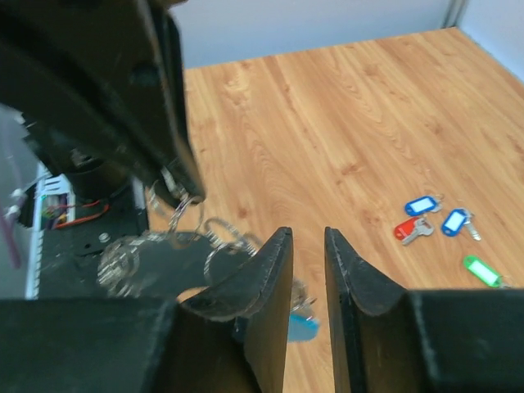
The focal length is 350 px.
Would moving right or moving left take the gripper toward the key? right
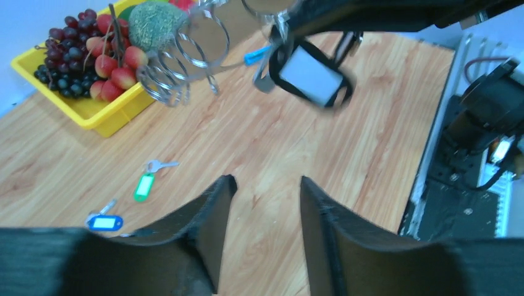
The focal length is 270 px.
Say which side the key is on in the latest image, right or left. left
